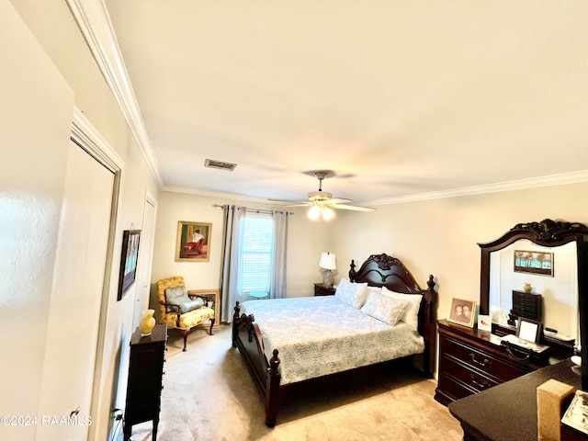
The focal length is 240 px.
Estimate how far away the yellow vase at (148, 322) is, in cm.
213.3
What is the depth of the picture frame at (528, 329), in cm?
230.9
